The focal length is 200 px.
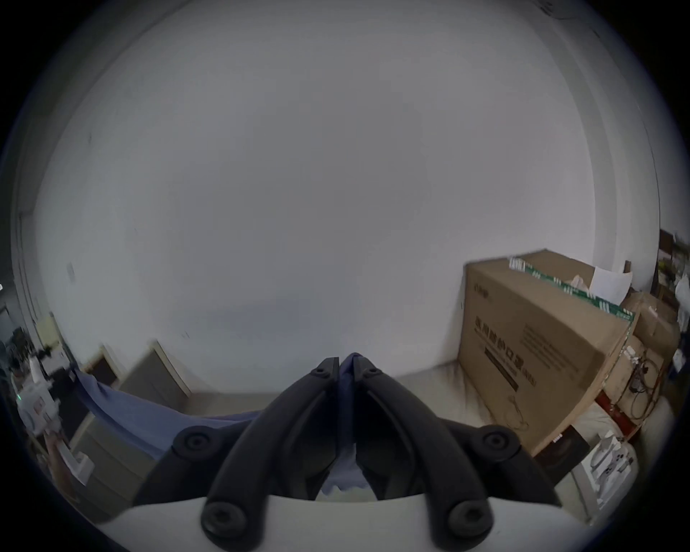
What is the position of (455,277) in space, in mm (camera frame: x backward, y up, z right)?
(-709, -3, 423)

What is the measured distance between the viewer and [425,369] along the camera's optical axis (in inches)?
33.11

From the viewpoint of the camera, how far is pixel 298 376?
82.6cm

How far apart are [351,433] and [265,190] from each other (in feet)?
2.147

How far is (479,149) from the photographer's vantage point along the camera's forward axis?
1.769 feet

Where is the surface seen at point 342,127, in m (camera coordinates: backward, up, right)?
(-0.520, 0.456, -0.008)

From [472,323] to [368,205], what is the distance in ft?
1.979

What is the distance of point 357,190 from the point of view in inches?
23.29

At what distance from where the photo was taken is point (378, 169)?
57.0cm

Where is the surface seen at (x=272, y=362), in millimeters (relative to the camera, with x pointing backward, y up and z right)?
(-793, -369, -310)

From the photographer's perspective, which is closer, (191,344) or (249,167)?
(249,167)

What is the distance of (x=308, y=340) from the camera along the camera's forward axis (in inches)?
29.97

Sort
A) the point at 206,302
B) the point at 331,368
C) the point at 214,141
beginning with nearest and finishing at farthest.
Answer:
the point at 331,368 < the point at 214,141 < the point at 206,302

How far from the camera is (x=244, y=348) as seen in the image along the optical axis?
0.765m

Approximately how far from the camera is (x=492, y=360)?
22.07 inches

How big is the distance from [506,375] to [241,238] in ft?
3.243

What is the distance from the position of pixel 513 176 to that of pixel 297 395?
3.162 feet

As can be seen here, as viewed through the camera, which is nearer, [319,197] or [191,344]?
[319,197]

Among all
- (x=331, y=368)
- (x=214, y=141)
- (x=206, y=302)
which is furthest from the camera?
(x=206, y=302)

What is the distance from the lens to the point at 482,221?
636 millimetres

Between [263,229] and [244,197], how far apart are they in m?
0.126

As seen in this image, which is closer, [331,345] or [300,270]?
[300,270]
